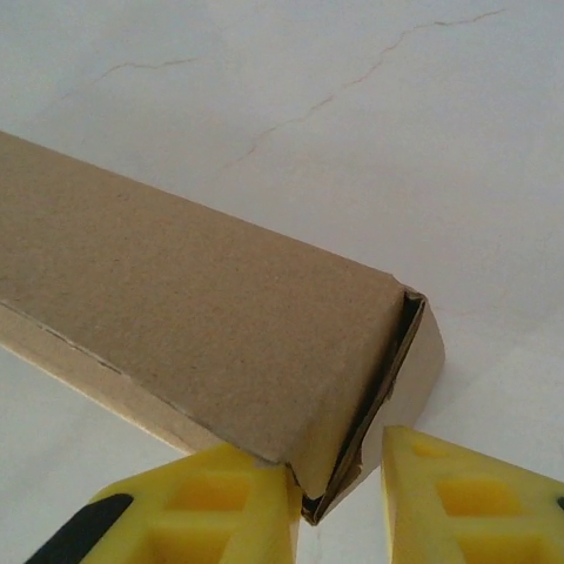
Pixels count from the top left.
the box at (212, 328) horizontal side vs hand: left
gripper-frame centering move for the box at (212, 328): left 2.7 centimetres / up 2.2 centimetres
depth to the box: 9.4 centimetres
